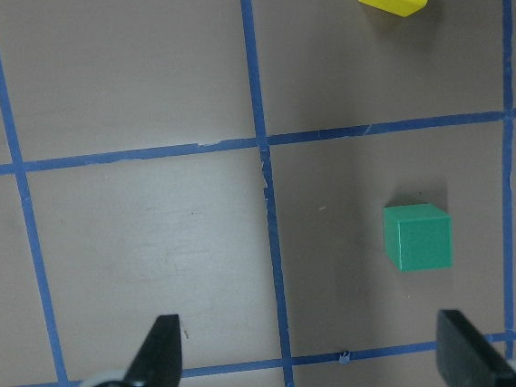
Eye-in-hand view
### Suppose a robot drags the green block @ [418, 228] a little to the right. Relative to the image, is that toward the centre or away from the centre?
away from the centre

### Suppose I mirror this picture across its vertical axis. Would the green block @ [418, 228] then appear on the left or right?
left

